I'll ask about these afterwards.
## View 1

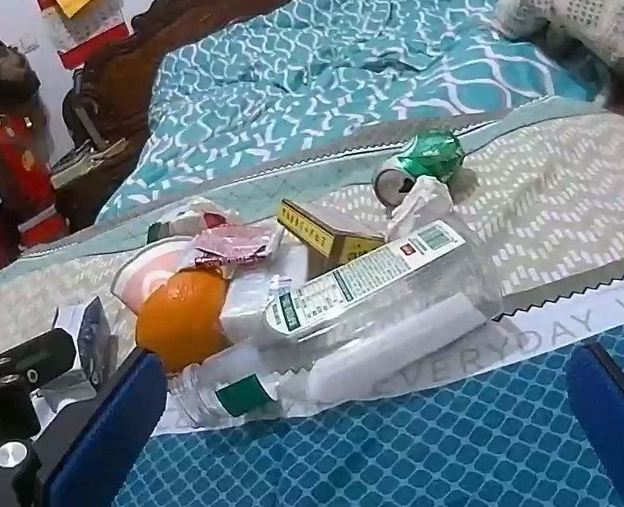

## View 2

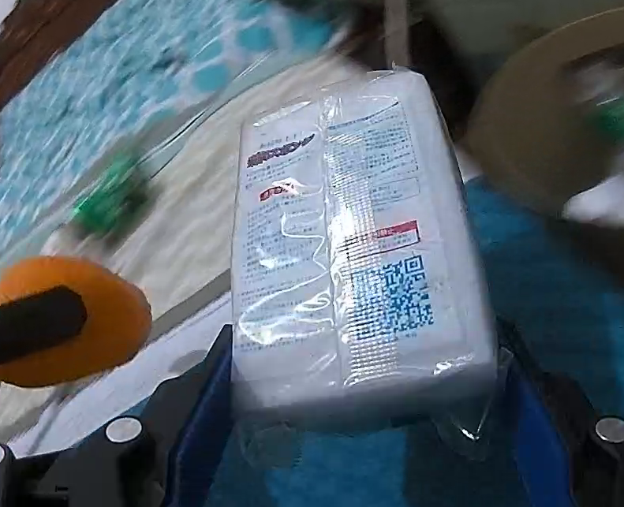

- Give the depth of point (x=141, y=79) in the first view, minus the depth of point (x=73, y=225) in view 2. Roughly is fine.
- 1670 mm.
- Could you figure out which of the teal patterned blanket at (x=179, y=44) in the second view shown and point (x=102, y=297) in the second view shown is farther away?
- The teal patterned blanket at (x=179, y=44) in the second view shown.
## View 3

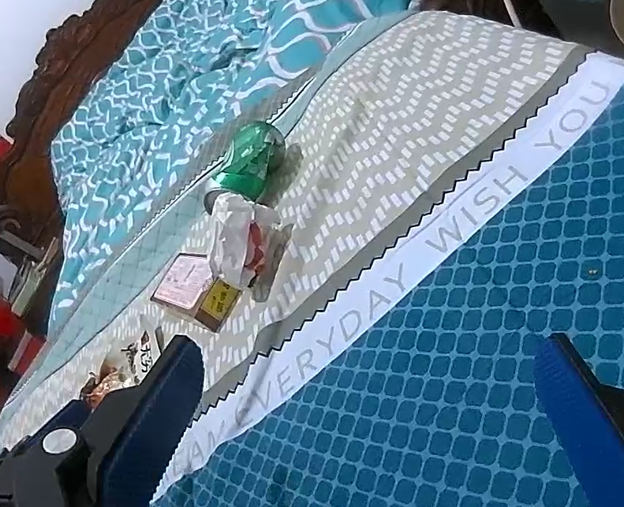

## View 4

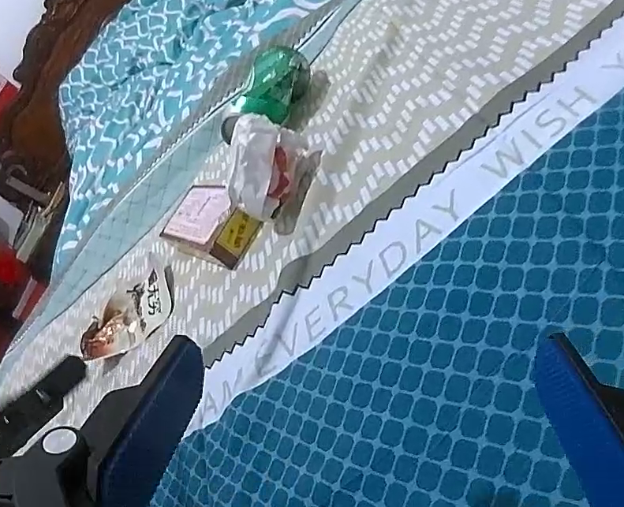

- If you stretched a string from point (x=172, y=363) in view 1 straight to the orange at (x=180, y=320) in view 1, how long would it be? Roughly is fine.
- 35 mm.
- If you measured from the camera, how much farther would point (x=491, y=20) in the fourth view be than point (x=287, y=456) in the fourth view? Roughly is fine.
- 78 mm.
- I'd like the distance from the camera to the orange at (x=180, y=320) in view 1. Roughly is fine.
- 348 mm.
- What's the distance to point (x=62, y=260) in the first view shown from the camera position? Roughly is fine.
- 661 mm.
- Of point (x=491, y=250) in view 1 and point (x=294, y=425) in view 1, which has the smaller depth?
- Point (x=294, y=425) in view 1.
